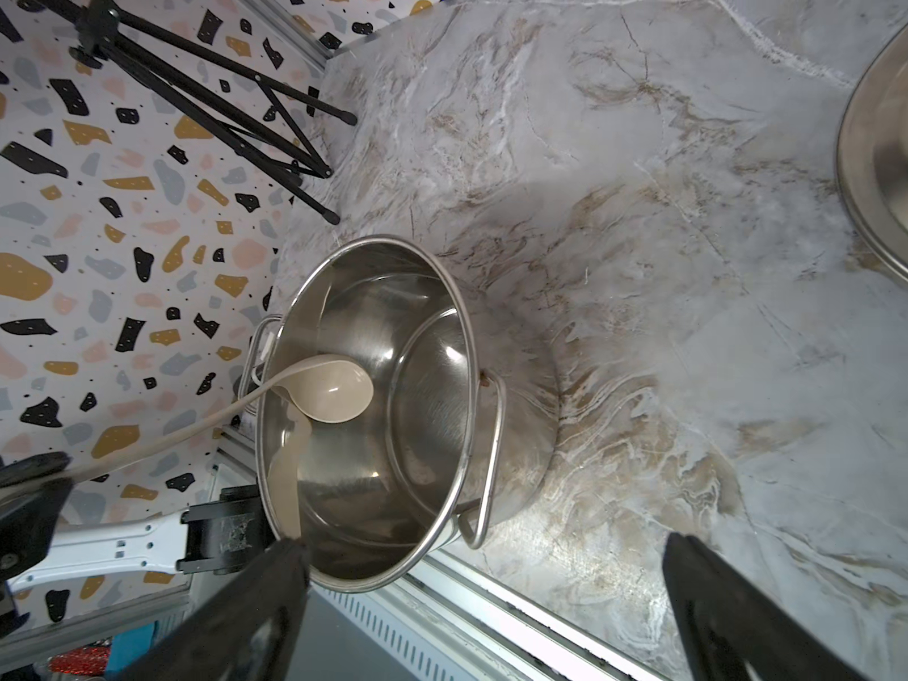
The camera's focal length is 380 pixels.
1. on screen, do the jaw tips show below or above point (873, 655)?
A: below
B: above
B
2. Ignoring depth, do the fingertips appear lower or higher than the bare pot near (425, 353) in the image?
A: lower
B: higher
A
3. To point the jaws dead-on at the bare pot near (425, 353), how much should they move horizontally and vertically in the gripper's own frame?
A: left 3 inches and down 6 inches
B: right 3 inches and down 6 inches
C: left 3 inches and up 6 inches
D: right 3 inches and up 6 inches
A
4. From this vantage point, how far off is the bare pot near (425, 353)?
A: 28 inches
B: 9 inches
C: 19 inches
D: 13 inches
C
